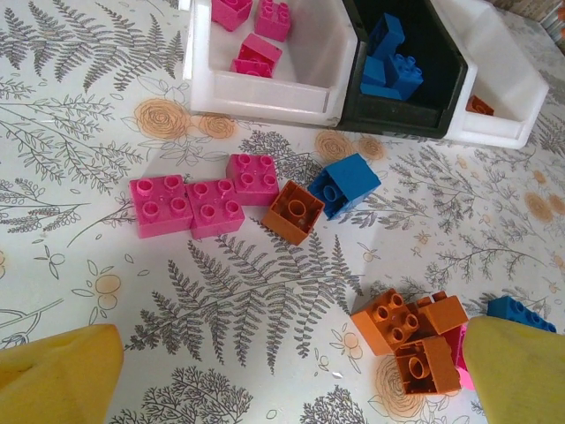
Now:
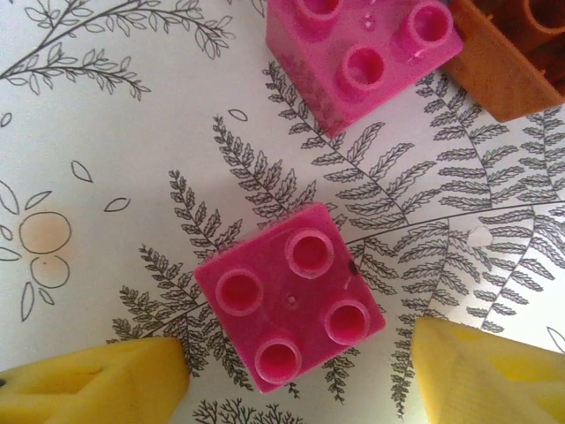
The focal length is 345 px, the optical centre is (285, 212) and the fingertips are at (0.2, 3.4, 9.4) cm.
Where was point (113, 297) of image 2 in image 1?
[136, 314]
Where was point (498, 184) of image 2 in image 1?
[302, 269]
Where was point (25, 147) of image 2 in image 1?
[105, 248]
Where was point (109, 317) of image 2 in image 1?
[133, 324]
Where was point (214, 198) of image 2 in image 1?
[187, 271]
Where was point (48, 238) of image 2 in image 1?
[108, 286]
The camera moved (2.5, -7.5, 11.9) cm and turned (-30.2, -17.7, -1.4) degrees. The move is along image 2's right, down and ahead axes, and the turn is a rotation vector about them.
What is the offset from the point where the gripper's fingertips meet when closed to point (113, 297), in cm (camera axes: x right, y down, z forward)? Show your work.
In image 1: (136, 314)
Lens distortion: small
Corrected for the turn = (136, 314) rotated by (30.2, 17.7, 1.4) degrees = (254, 123)
Parallax in y = 123 − 297 = -174 px
Pixels from centre = 123 − 212 = -89 px
Depth = (focal length × move down − pixels from centre × move ahead) ÷ parallax = (345 × (-7.5) − (-89) × 11.9) ÷ (-174) = (-2587.5 − (-1059.1)) ÷ (-174) = -1528.4 ÷ (-174) = 8.8 cm
Right of the camera = (x − centre x) × depth ÷ focal length = (113 − 285) × 8.8 ÷ 345 = -4.4 cm
Down from the camera = (y − centre y) × depth ÷ focal length = (297 − 212) × 8.8 ÷ 345 = 2.2 cm
From the fingertips = (right, down, depth) − fingertips = (-4.4, 2.2, 8.8) − (0.2, 3.4, 9.4) = (-4.6, -1.2, -0.6) cm
Between the fingers? maybe
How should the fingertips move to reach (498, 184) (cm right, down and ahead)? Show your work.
In image 1: (302, 269)
Lens distortion: small
Corrected for the turn = (302, 269) rotated by (30.2, 17.7, 1.4) degrees = (422, 79)
Parallax in y = 79 − 184 = -105 px
Pixels from centre = 79 − 212 = -133 px
Depth = (focal length × move down − pixels from centre × move ahead) ÷ parallax = (345 × (-7.5) − (-133) × 11.9) ÷ (-105) = (-2587.5 − (-1582.7)) ÷ (-105) = -1004.8 ÷ (-105) = 9.6 cm
Right of the camera = (x − centre x) × depth ÷ focal length = (498 − 285) × 9.6 ÷ 345 = 5.9 cm
Down from the camera = (y − centre y) × depth ÷ focal length = (184 − 212) × 9.6 ÷ 345 = -0.8 cm
From the fingertips = (right, down, depth) − fingertips = (5.9, -0.8, 9.6) − (0.2, 3.4, 9.4) = (5.7, -4.2, 0.2) cm
Between the fingers? no
